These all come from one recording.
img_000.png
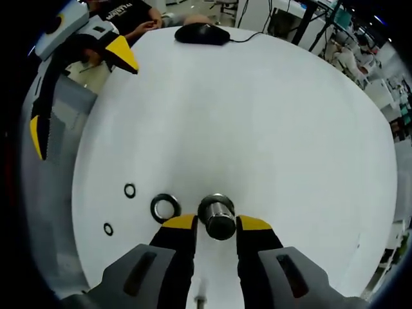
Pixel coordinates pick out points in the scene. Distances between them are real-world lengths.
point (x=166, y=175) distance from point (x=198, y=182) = 3.6 centimetres
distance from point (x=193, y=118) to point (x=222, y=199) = 9.8 centimetres
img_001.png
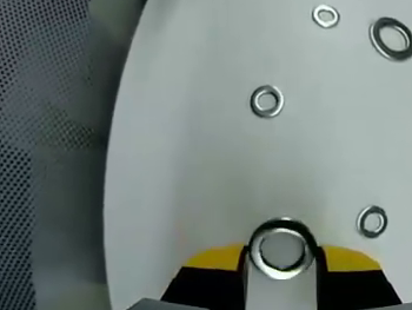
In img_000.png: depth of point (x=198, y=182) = 14.2 centimetres
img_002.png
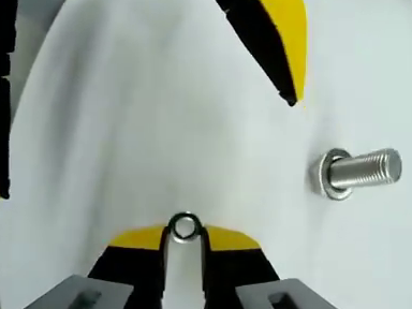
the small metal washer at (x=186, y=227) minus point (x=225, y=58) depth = -2.3 centimetres
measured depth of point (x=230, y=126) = 14.9 centimetres
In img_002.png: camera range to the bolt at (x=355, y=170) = 10.9 centimetres
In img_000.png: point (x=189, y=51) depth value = 18.7 centimetres
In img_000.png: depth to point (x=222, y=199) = 12.3 centimetres
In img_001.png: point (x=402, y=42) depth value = 11.6 centimetres
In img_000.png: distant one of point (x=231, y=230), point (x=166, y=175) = point (x=166, y=175)
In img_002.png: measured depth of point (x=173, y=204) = 13.8 centimetres
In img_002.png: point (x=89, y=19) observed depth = 14.8 centimetres
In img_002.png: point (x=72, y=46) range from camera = 14.3 centimetres
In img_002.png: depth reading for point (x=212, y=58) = 15.4 centimetres
